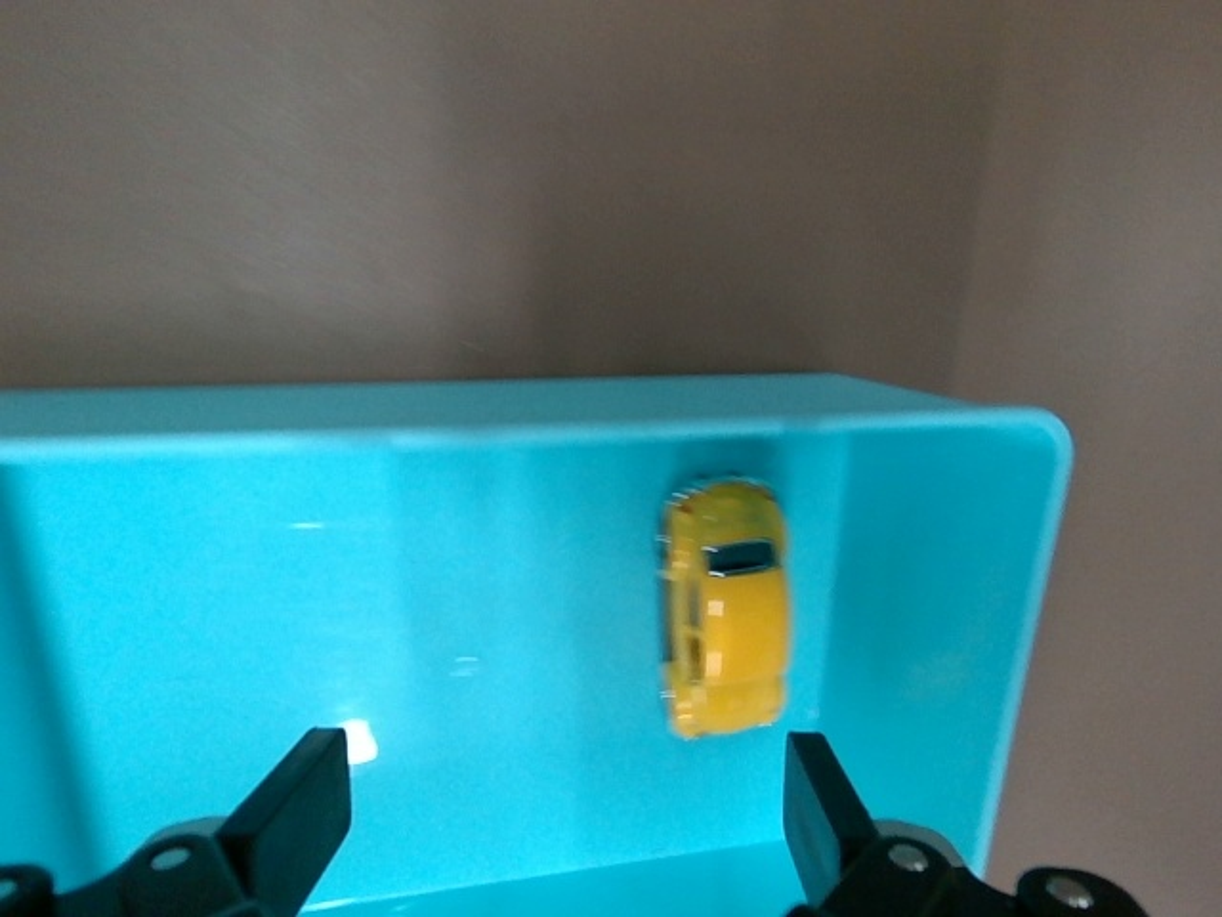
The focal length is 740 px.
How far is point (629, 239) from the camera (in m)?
0.252
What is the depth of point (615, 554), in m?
0.286
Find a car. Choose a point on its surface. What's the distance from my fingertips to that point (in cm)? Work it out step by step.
Where the fingertips would meet: pixel (570, 746), depth ≈ 16.4 cm
Car: pixel (726, 608), depth ≈ 25.9 cm
Forward = object depth - fingertip depth = 25.9 - 16.4 = 9.5 cm
Right of the fingertips ≈ 4.9 cm
Down from the fingertips ≈ -1.3 cm
Total distance = sqrt(forward^2 + right^2 + down^2) = sqrt(9.5^2 + 4.9^2 + (-1.3)^2) = 10.8 cm
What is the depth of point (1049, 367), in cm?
30.0
